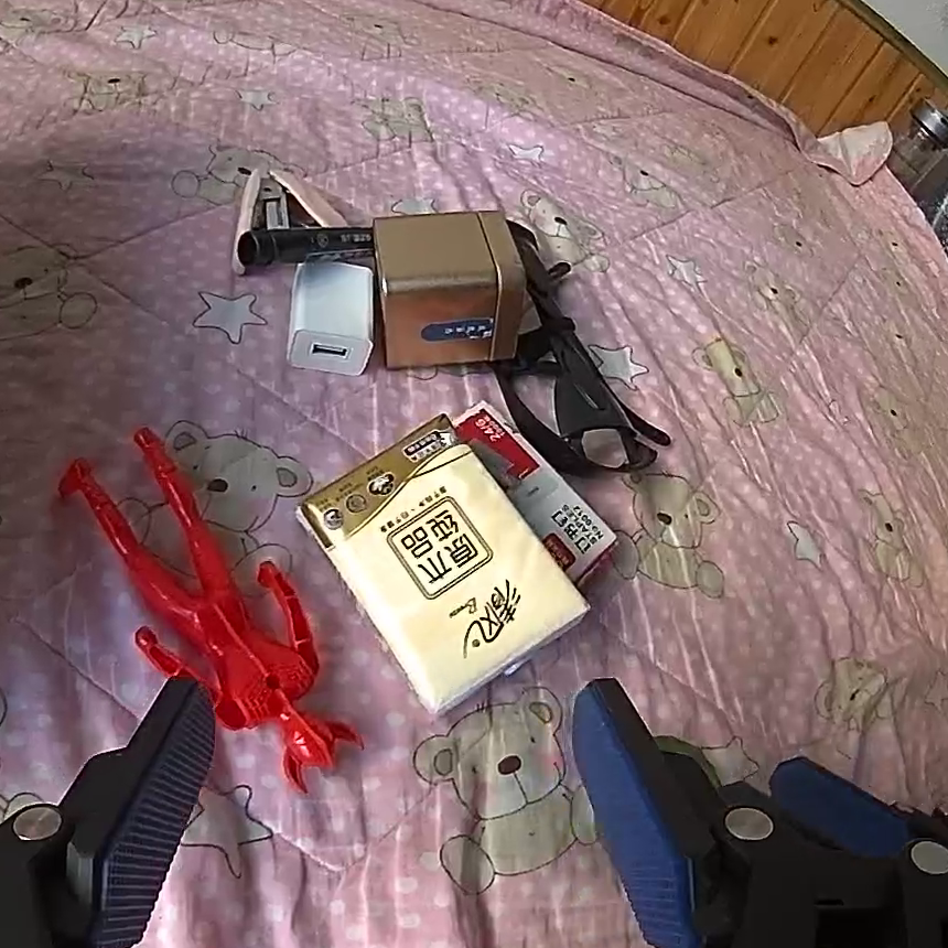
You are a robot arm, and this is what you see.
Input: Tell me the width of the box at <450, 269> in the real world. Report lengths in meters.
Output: 0.052 m.
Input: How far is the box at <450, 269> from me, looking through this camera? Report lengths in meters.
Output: 0.232 m.
